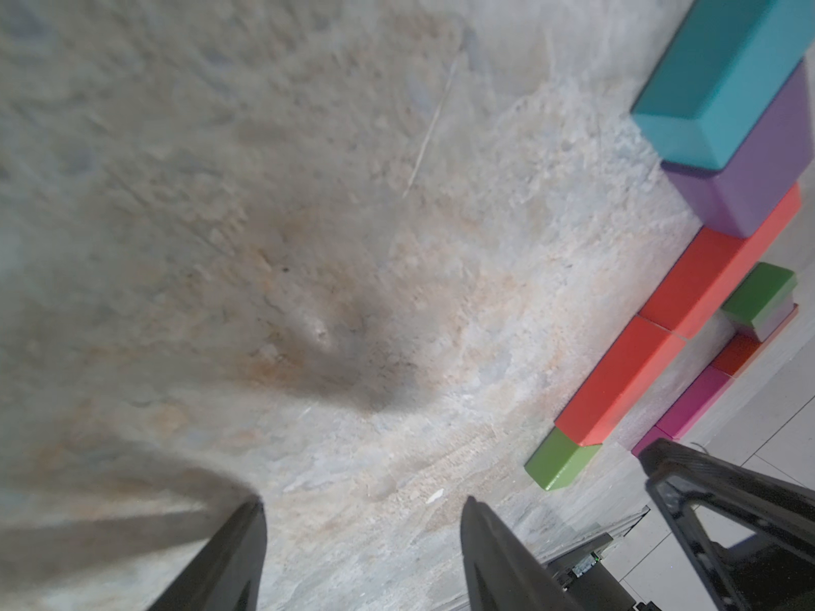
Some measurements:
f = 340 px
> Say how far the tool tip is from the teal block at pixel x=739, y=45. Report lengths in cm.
12.9 centimeters
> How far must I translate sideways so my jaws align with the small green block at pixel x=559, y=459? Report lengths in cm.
right 9.5 centimeters
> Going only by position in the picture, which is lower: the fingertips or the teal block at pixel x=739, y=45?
the fingertips
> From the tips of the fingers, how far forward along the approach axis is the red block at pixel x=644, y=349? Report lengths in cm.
6.1 centimeters
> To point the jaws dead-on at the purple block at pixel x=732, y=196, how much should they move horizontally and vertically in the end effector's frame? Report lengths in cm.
right 10.7 centimeters and up 7.3 centimeters
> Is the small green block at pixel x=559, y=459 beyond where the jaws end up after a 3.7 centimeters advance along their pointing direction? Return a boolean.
true
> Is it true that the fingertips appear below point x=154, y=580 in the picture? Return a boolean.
false
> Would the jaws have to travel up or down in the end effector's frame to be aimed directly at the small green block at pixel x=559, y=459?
down
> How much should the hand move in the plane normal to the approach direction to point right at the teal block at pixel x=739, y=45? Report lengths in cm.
right 7.5 centimeters and up 10.3 centimeters
